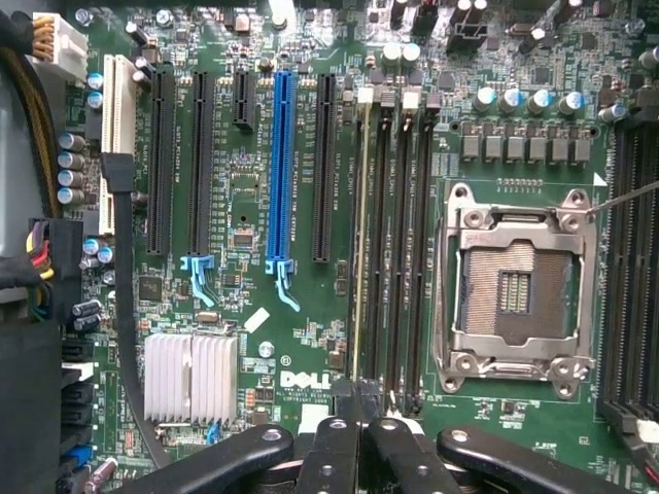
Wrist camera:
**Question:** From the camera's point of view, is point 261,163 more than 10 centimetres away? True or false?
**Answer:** true

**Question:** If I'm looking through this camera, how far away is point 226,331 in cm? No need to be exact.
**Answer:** 20 centimetres

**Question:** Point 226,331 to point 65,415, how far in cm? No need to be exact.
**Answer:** 9 centimetres

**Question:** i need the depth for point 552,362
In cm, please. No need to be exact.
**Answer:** 19 centimetres

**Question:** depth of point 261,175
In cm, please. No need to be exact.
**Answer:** 20 centimetres

